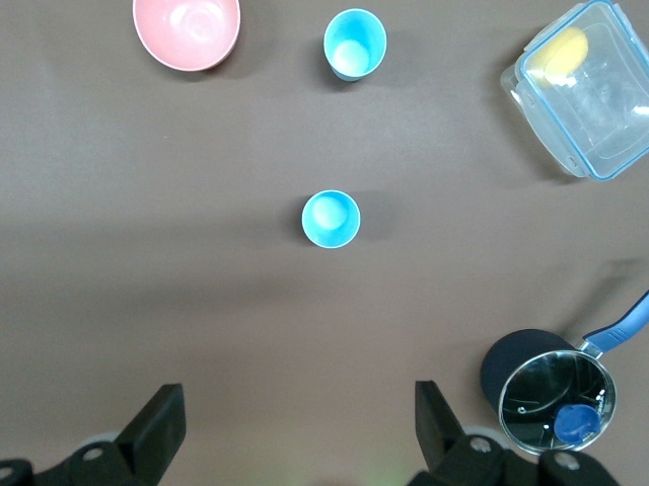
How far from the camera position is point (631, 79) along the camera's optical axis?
517 mm

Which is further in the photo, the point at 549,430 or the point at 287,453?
the point at 287,453

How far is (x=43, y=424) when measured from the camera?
2.159 ft

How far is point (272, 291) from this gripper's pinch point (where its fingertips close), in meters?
0.46

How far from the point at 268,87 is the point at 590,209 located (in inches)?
20.23

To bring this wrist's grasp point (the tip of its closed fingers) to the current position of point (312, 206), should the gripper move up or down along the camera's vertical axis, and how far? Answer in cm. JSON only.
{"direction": "up", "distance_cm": 11.4}

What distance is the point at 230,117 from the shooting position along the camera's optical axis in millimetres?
565

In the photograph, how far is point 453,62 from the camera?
0.55 m

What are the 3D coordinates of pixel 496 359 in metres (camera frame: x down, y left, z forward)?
(0.179, -0.263, 0.606)

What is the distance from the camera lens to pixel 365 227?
59.7 cm

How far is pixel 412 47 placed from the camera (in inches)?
21.49

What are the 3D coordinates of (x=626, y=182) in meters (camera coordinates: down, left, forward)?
(-0.093, -0.448, 0.582)

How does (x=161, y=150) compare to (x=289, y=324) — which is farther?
(x=289, y=324)

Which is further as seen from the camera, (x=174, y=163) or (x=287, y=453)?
(x=287, y=453)

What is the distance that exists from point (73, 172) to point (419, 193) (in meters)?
0.52

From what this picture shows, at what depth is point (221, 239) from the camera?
0.60 meters

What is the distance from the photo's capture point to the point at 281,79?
1.819 ft

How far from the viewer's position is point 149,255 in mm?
604

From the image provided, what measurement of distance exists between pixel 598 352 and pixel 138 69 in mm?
774

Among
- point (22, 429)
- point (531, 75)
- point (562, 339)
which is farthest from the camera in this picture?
point (22, 429)

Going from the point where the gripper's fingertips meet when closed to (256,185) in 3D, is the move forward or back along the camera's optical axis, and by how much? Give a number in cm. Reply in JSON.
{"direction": "forward", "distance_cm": 42.1}

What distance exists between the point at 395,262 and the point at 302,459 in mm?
380

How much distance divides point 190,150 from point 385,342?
16.66 inches

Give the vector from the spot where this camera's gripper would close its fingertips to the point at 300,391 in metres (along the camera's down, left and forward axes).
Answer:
(0.184, 0.033, 0.485)

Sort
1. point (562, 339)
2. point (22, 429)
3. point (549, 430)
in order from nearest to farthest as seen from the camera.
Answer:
point (549, 430)
point (562, 339)
point (22, 429)

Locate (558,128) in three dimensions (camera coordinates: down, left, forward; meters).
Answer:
(-0.153, -0.304, 0.511)

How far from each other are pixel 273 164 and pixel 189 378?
14.78 inches
